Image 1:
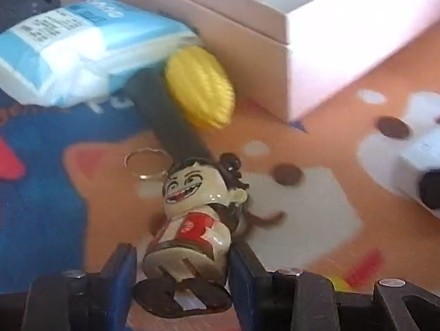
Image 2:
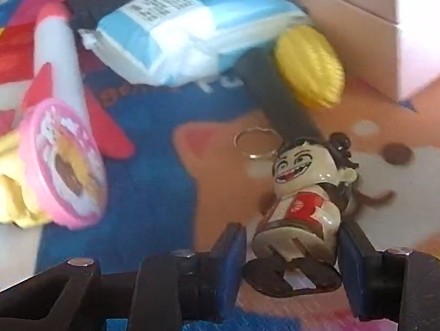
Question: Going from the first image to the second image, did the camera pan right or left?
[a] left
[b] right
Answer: [a]

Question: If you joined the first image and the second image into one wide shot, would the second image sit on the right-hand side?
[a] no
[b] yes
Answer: [a]

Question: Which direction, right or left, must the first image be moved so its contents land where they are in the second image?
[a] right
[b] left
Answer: [a]

